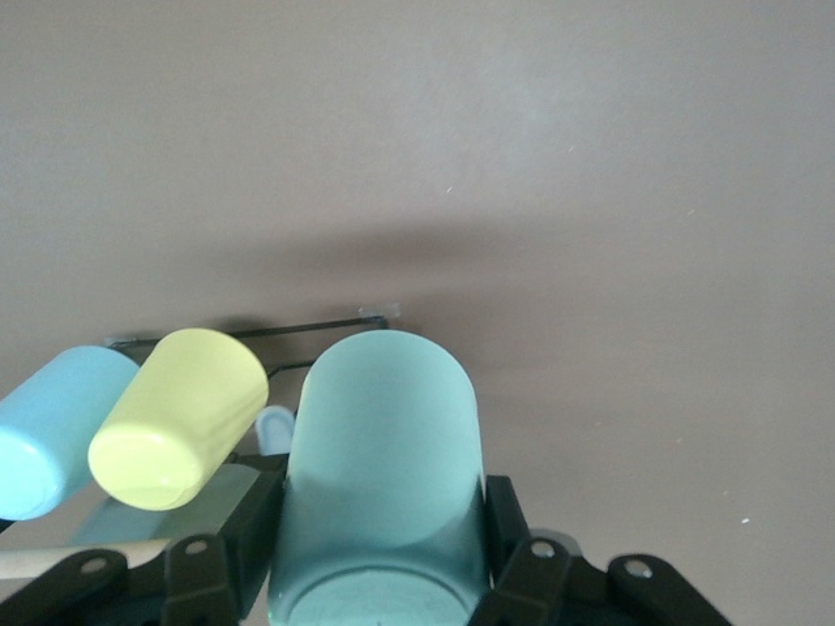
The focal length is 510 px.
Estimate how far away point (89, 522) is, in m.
0.282
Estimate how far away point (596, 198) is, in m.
0.358
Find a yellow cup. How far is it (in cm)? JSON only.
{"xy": [198, 391], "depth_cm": 26.6}
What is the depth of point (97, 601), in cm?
9.8
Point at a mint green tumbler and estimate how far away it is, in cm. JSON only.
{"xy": [381, 547], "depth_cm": 11.2}
